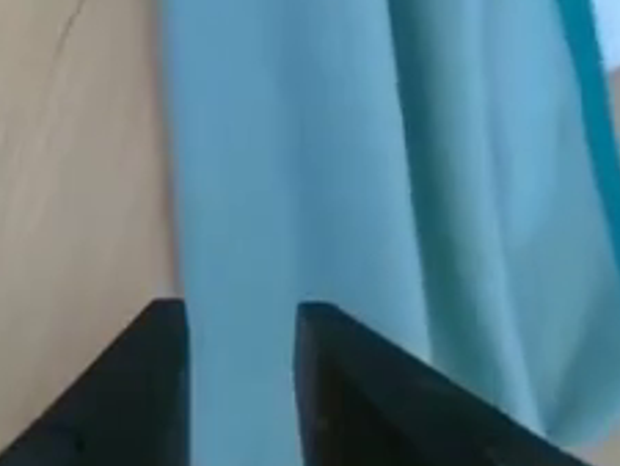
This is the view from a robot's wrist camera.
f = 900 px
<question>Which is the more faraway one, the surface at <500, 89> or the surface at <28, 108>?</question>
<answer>the surface at <500, 89></answer>
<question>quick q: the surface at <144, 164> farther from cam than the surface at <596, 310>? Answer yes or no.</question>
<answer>no</answer>
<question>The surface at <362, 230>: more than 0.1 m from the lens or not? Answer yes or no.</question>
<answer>yes</answer>
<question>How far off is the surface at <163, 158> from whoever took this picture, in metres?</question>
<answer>0.174 m</answer>
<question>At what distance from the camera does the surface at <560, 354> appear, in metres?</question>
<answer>0.195 m</answer>
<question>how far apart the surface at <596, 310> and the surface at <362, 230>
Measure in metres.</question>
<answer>0.054 m</answer>
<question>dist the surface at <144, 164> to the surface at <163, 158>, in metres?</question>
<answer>0.004 m</answer>
